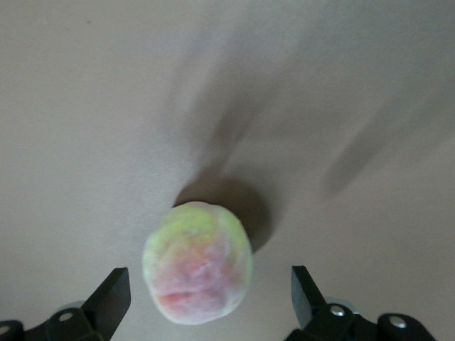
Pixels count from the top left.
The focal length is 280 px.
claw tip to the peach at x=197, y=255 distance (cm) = 1.6
